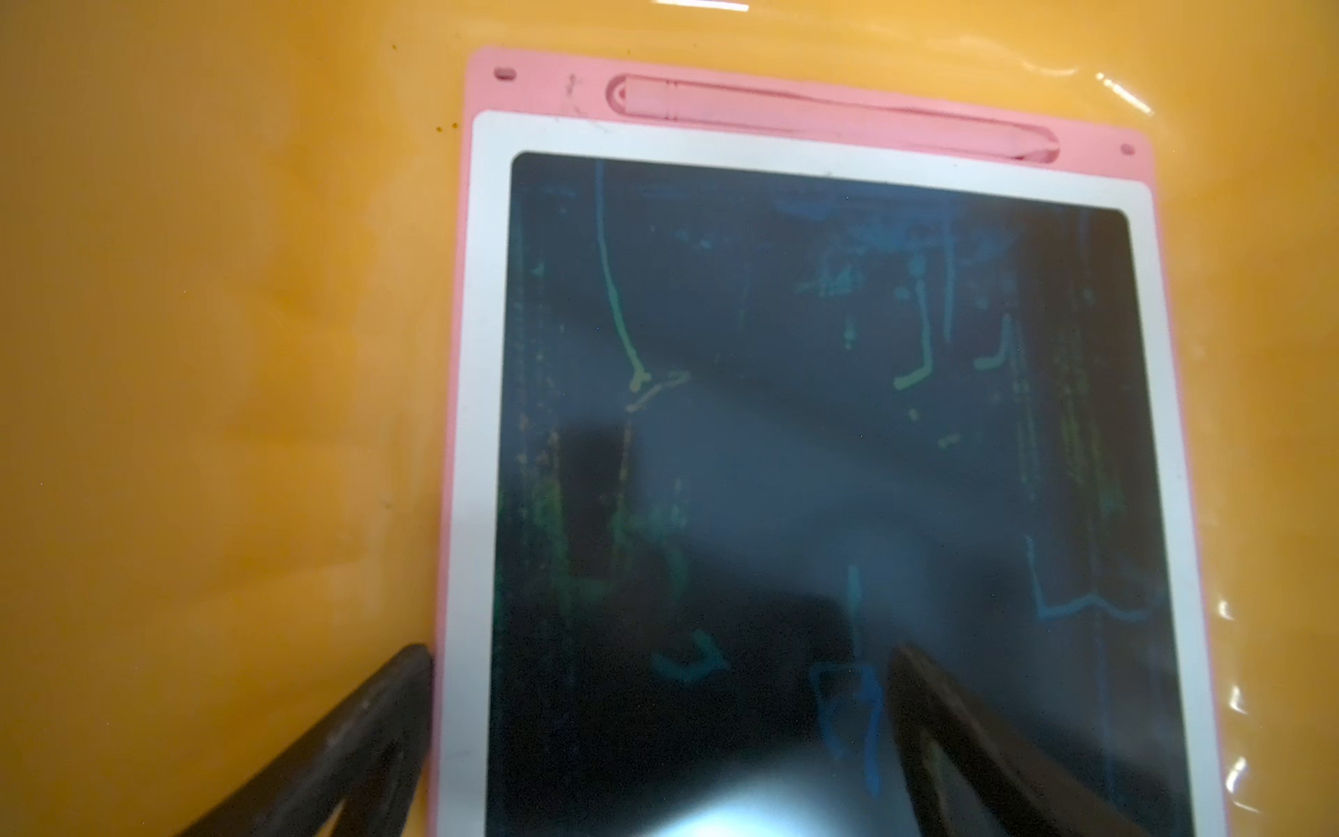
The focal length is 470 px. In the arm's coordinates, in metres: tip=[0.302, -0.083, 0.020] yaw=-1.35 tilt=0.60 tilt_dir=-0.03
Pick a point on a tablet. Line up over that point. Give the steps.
Tablet: pixel (816, 428)
Where the gripper would land: (663, 672)
Error right in the picture: about 0.035 m
Error up in the picture: about 0.046 m
Picture right, in the arm's axes = (cos(yaw), sin(yaw)) = (cos(-1.35), sin(-1.35)) = (0.219, -0.976)
Picture up, in the arm's axes = (-sin(yaw), cos(yaw)) = (0.976, 0.219)
Move = error right * picture right + error up * picture up = 0.035 * (0.219, -0.976) + 0.046 * (0.976, 0.219) = (0.053, -0.024) m
Target = tip + move = (0.302, -0.083) + (0.053, -0.024) = (0.355, -0.107) m
Length of the move = sqrt(0.053^2 + (-0.024)^2) = 0.058 m
Lined up to begin with (within 0.02 m)? 0.058 >= 0.02, so no
